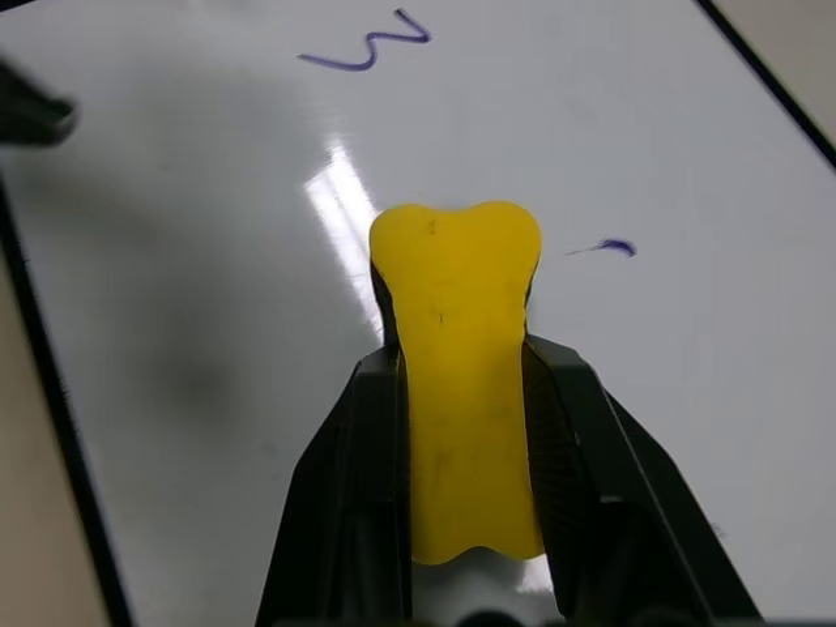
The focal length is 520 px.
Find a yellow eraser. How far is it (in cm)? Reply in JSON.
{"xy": [455, 383], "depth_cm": 9.5}
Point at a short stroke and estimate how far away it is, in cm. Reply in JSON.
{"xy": [602, 246], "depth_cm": 13.6}
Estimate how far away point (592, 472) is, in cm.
6.4
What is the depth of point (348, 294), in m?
0.13
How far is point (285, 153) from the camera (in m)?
0.14
